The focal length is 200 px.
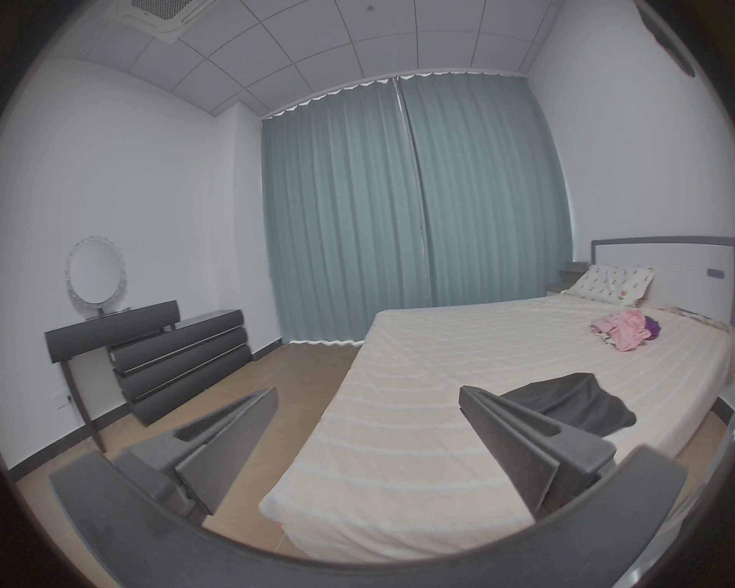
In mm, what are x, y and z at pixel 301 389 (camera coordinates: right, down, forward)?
(-471, 681, 1309)

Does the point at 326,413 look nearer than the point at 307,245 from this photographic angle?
Yes

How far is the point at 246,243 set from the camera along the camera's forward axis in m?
1.816

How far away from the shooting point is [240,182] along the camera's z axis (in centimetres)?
168.6

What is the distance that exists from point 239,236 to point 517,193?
2737mm

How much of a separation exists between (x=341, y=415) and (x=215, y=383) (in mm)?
1568

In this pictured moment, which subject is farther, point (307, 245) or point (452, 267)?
point (307, 245)

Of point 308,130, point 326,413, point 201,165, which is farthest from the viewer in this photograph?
point 308,130

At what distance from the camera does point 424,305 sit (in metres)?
1.836

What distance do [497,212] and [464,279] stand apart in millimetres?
711

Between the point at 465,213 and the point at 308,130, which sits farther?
the point at 308,130

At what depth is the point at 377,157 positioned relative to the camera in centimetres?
170.8

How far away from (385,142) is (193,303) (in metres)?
2.405

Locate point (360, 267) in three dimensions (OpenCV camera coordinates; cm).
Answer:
(-6.4, -27.0, 194.2)

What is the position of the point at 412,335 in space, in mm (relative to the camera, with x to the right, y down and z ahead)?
(233, 210, 982)

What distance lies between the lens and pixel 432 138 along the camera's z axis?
1.569 meters

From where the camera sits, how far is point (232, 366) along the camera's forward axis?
1535mm

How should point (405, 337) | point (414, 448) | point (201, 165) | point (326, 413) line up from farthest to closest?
point (201, 165) > point (405, 337) > point (326, 413) > point (414, 448)

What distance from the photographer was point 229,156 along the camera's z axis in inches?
60.08

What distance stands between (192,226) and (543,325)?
2.773 m

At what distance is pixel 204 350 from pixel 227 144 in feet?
6.721

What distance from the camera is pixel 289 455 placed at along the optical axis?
727mm

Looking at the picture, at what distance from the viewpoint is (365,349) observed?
85.5 centimetres
